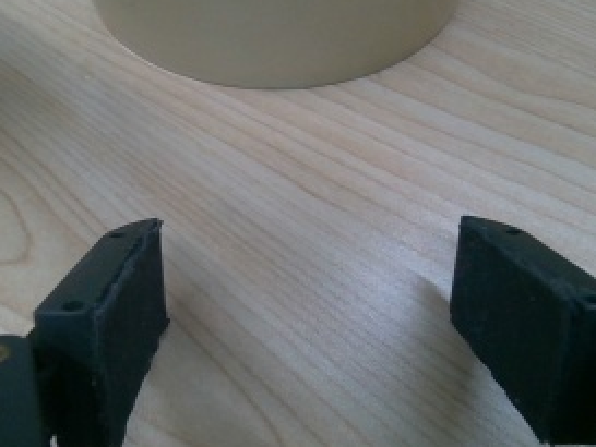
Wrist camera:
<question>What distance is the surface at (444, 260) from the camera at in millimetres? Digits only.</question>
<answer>114</answer>
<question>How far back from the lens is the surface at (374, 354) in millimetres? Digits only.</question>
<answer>103</answer>
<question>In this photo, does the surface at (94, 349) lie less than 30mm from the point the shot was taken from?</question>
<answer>no</answer>
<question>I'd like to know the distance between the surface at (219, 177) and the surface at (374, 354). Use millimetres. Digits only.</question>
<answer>58</answer>
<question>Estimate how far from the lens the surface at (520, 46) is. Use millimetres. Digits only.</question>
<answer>153</answer>
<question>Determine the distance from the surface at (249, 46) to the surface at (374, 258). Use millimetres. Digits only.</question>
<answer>65</answer>
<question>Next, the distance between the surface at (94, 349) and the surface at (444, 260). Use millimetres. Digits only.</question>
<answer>82</answer>
